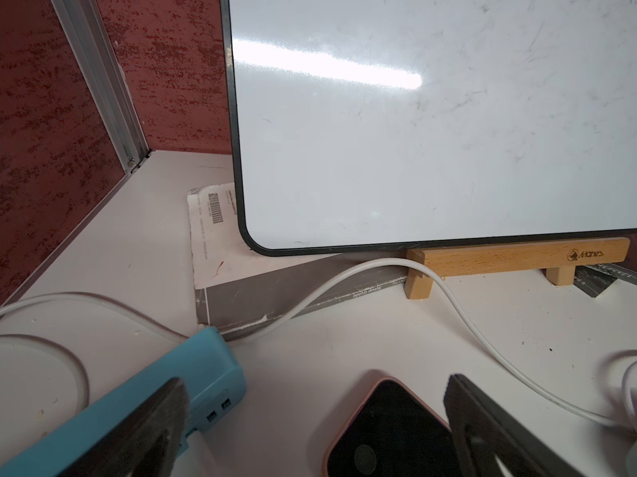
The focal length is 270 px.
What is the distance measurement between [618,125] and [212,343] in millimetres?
350

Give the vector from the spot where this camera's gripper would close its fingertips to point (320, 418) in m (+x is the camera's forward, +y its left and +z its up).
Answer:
(0.080, -0.002, -0.060)

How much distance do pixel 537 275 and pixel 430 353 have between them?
0.164 metres

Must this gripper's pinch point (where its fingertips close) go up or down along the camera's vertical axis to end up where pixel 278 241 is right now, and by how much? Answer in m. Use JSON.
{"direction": "up", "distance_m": 0.047}

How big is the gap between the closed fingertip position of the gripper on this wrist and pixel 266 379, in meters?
0.110

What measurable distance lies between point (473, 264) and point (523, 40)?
155mm

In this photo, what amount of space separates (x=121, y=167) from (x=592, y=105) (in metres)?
0.577

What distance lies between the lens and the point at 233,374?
153 mm

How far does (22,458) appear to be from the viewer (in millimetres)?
115

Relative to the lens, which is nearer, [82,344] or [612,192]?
[82,344]

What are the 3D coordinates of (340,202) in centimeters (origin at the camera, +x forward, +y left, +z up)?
(20.2, -1.7, 2.6)

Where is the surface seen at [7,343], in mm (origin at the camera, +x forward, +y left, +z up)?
(192, 226, -71)

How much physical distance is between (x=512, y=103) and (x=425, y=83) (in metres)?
0.073

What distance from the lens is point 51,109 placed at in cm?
30.4

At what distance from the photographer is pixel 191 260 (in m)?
0.259

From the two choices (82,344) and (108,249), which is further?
(108,249)

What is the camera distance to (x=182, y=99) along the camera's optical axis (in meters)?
0.399

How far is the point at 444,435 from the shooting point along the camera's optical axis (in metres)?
0.167

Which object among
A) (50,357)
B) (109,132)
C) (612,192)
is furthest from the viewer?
(109,132)

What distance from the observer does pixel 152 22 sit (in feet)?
1.126

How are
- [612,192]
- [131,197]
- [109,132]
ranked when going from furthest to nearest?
1. [109,132]
2. [131,197]
3. [612,192]

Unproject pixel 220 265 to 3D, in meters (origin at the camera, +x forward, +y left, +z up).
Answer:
(0.240, 0.088, -0.023)

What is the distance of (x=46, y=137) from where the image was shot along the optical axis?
300 millimetres

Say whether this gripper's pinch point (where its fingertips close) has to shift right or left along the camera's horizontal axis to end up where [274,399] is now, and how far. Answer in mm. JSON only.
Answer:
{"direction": "left", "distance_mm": 29}

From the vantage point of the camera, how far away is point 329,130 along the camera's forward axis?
0.613 feet

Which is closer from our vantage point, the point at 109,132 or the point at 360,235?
the point at 360,235

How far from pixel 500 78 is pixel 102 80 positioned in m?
0.461
